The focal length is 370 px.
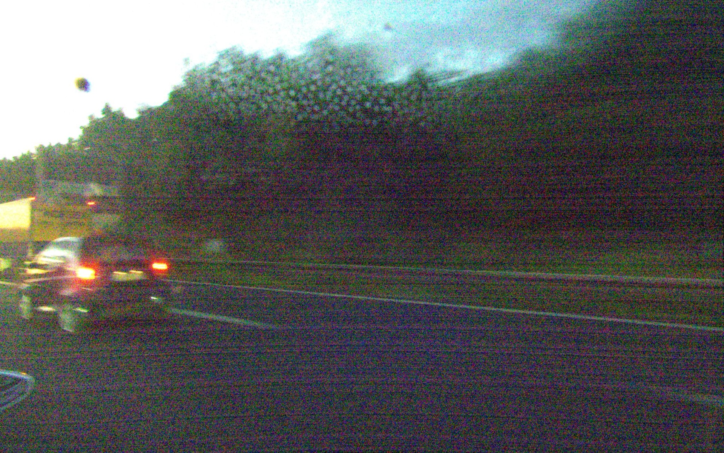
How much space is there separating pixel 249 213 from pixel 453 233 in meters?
14.9

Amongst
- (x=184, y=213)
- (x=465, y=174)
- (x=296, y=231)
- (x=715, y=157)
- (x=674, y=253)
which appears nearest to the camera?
(x=674, y=253)

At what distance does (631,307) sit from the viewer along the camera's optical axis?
7.69 m

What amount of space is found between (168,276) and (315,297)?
13.1 feet

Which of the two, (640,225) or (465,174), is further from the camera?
(465,174)

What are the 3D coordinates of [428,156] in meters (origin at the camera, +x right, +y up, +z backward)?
(2.92, 3.26, -16.28)

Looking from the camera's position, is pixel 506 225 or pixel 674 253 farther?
pixel 506 225

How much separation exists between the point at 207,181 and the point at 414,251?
1850 cm

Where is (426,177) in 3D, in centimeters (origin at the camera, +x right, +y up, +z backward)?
(285, 239, -1649)

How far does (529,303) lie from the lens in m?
8.48

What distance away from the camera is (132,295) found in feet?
18.6

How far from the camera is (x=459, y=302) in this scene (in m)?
8.53

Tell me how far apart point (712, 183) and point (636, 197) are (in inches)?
71.1

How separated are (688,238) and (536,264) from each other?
4.31m

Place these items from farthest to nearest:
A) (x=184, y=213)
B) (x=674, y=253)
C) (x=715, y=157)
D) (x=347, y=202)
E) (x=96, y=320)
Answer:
(x=184, y=213) > (x=347, y=202) > (x=715, y=157) > (x=674, y=253) > (x=96, y=320)

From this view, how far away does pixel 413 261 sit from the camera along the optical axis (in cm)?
1289

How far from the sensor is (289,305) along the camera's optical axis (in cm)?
824

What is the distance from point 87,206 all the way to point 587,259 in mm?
17813

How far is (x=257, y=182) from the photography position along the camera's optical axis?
81.5 feet

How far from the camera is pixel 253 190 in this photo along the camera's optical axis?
2274 centimetres

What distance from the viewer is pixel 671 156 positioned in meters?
12.1

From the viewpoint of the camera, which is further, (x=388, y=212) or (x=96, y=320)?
(x=388, y=212)

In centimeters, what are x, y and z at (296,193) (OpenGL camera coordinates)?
(-425, 246, -2389)
